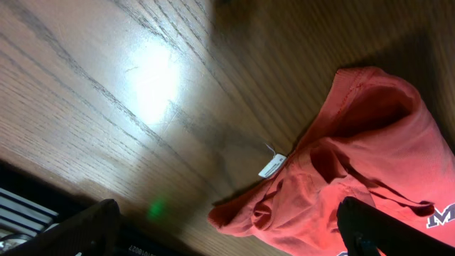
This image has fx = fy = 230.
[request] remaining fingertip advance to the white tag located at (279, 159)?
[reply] Around 10.6 cm forward.
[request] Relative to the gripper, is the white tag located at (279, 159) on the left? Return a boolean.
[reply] False
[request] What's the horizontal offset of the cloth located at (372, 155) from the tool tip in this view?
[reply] Roughly 10.9 cm right for the cloth located at (372, 155).
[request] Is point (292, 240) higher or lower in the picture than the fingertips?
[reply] In the picture, point (292, 240) appears lower than the fingertips.
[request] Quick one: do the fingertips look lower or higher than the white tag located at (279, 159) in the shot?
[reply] In the shot, the fingertips appear lower than the white tag located at (279, 159).
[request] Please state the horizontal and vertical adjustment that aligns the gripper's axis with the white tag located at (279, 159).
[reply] Aligning the claw with the white tag located at (279, 159) in the tool frame takes 4.6 cm right and 4.6 cm down.
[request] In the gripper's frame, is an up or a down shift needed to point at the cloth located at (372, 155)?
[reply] To aim directly at the cloth located at (372, 155), the end effector must shift, in its own frame, down.
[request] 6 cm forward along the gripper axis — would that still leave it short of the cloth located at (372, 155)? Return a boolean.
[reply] True
